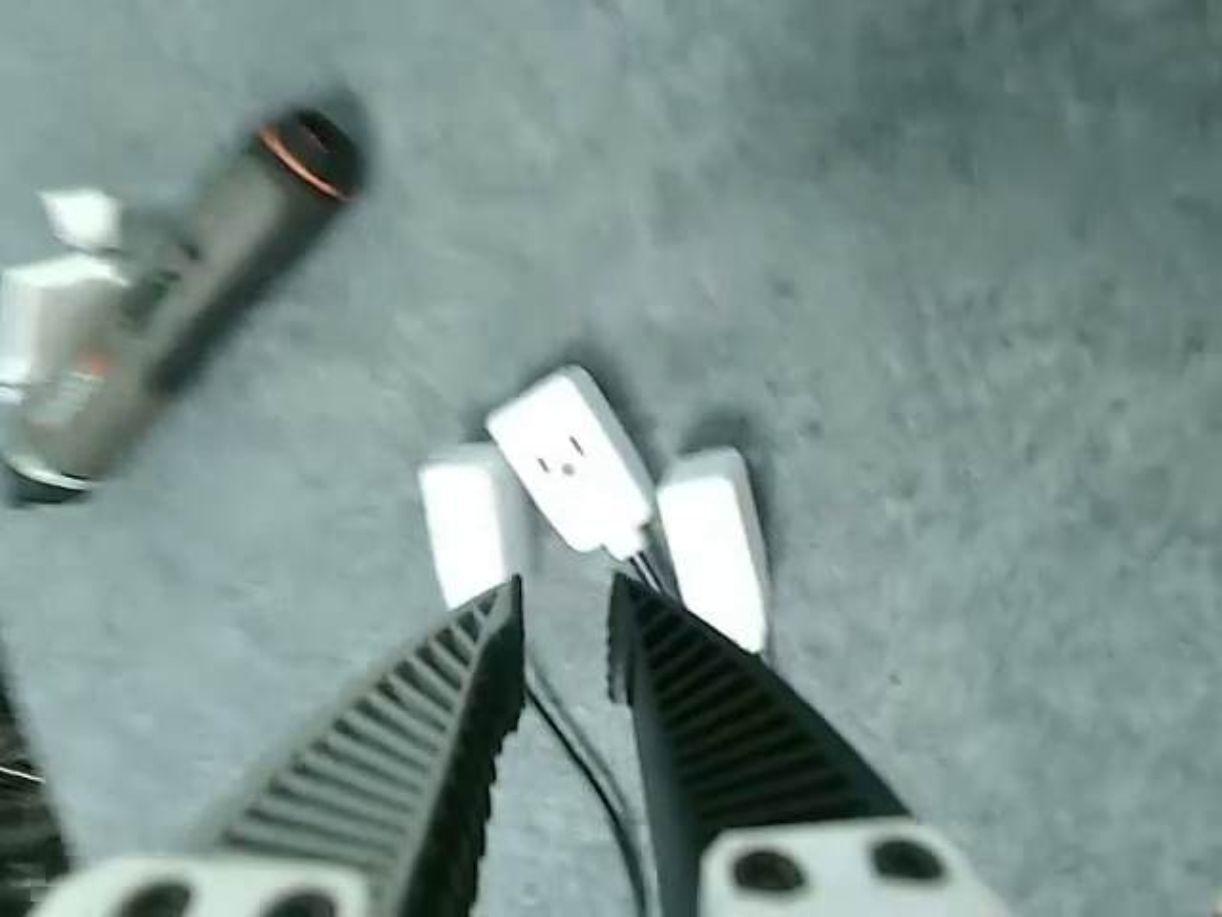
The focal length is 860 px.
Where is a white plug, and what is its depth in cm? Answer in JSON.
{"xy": [566, 447], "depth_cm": 24.8}
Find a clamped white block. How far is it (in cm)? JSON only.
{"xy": [478, 511], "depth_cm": 25.0}
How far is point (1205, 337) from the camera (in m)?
0.215
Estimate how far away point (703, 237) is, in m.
0.246
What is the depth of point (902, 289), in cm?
23.3
